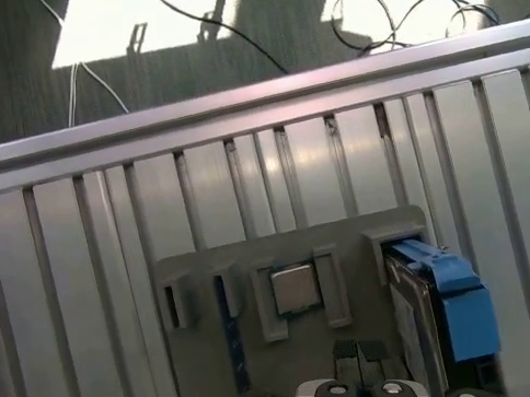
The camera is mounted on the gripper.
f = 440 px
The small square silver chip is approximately 32 millimetres in width.
